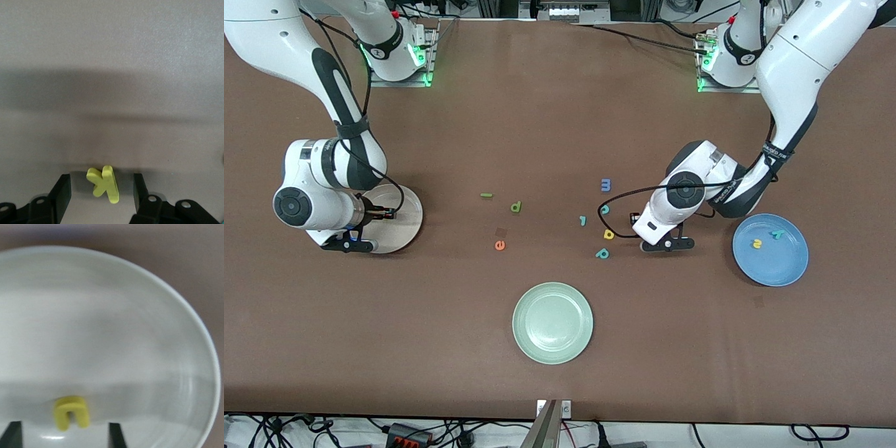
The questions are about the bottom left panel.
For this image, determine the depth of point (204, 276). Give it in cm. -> 15.7 cm
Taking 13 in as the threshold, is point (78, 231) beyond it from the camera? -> no
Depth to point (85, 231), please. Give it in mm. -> 139 mm
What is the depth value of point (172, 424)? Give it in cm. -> 18.2 cm
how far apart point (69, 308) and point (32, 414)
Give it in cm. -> 8.3 cm
